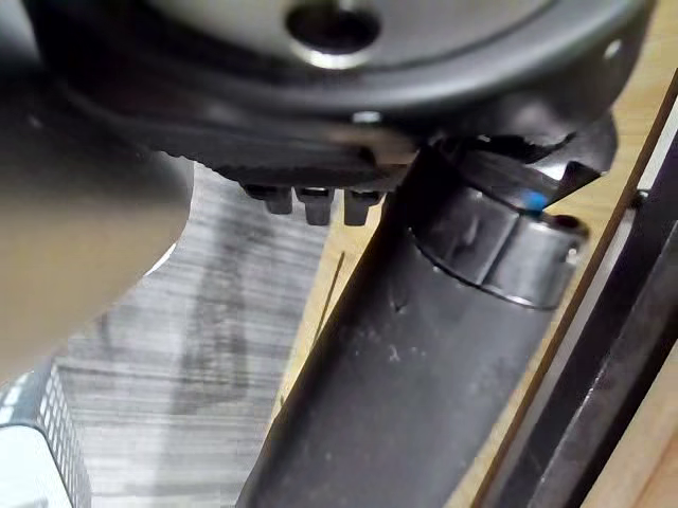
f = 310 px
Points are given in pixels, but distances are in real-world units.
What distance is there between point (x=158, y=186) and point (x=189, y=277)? ~65.8 centimetres
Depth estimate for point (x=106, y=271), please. ~9.4 centimetres
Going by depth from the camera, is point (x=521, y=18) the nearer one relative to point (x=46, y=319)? Yes
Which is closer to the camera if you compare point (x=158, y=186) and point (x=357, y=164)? Point (x=357, y=164)
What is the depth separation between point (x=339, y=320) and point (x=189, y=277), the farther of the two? ~62.5 centimetres
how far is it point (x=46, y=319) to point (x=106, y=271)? ~1.9 centimetres
